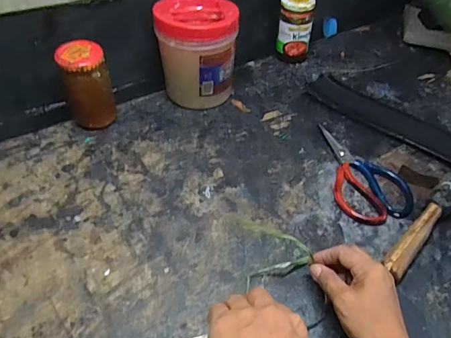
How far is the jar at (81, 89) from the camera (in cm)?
55.2
